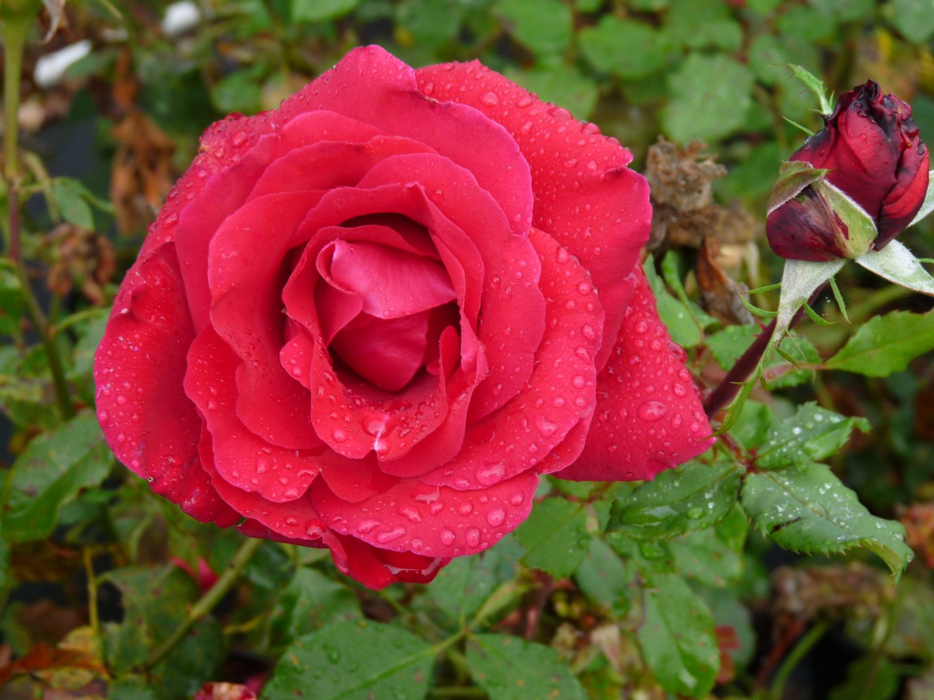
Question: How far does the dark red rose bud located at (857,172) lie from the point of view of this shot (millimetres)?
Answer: 181 mm

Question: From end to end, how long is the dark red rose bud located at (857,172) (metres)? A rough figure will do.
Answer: 0.03 m

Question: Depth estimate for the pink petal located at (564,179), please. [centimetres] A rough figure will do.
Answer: 20 cm

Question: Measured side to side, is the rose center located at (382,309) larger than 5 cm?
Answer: No

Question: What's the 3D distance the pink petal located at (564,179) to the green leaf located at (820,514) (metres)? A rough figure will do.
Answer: 0.08 m

